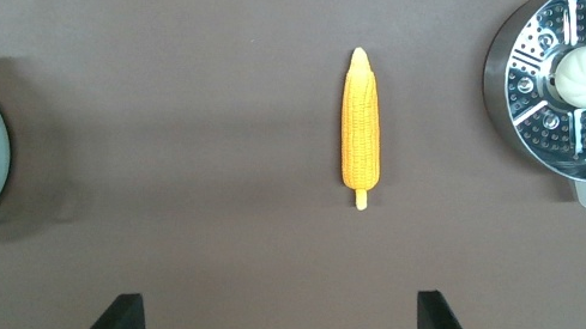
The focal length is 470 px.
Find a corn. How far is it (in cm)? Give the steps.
Location: (360, 98)
Edges: (360, 48), (360, 209)
Span in pixels = 209 − 48 = 161 px
Real span ≈ 21.3 cm
Distance = focal length × real span / span in pixels = 470 × 21.3 / 161 = 62.2 cm
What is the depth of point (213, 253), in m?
0.657
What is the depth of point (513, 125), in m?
0.535
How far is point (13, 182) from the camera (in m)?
0.651
